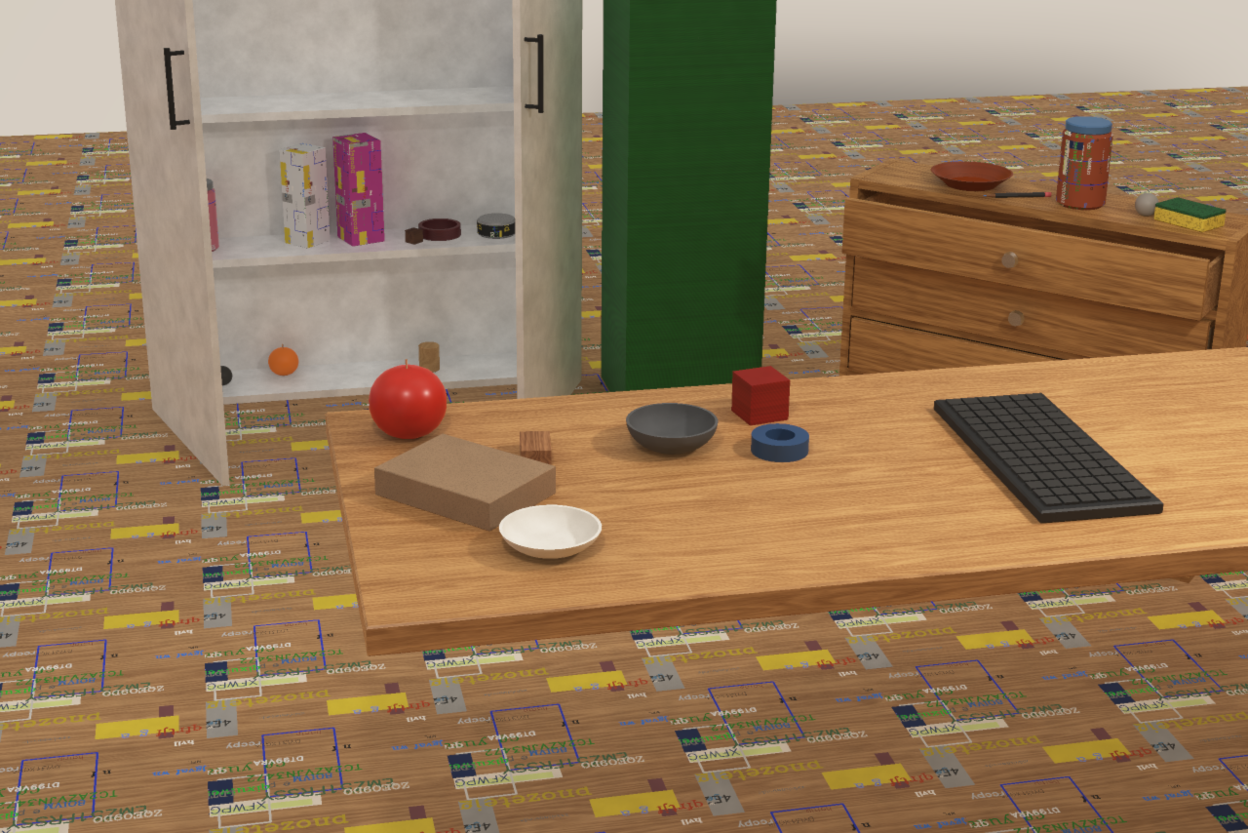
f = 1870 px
Q1. I'd like the distance from the camera to the block seen at [760, 395]. (in metres)
A1. 2.06

Q2. Work out how far the bowl seen at [672, 427] is from the block seen at [760, 395]. (in metres)
A2. 0.11

Q3. Which sits in front relative to the camera, the bowl seen at [672, 427] or the point at [271, 437]?
A3. bowl seen at [672, 427]

Q4. Is it the case that the point at [980, 359] lies farther from the camera than the point at [527, 479]? (Y/N)
A4. Y

Q5. Guess how far the point at [994, 769] is from the lens. (in metres)
A5. 2.71

